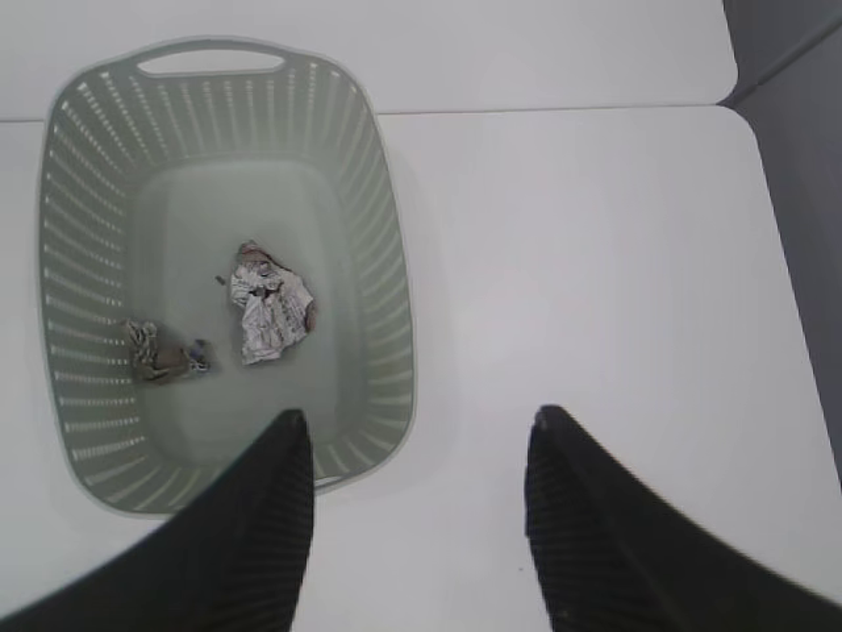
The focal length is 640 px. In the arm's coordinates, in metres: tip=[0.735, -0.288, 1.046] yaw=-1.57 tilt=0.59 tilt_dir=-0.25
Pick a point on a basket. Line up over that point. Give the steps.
Basket: pixel (171, 167)
Going straight down, the gripper lands at: (338, 397)
Gap right in the picture ~ -0.099 m
Gap up in the picture ~ 0.136 m
Picture right, in the arm's axes = (cos(yaw), sin(yaw)) = (cos(-1.57), sin(-1.57)) = (0.001, -1.000)
Picture up, in the arm's axes = (-sin(yaw), cos(yaw)) = (1.000, 0.001)
Move = gap right * picture right + gap up * picture up = -0.099 * (0.001, -1.000) + 0.136 * (1.000, 0.001) = (0.136, 0.099) m
New position = tip + move = (0.735, -0.288) + (0.136, 0.099) = (0.871, -0.189) m
Length of the move = sqrt(0.136**2 + 0.099**2) = 0.168 m
Lined up to begin with (within 0.02 m)? 0.168 >= 0.02, so no
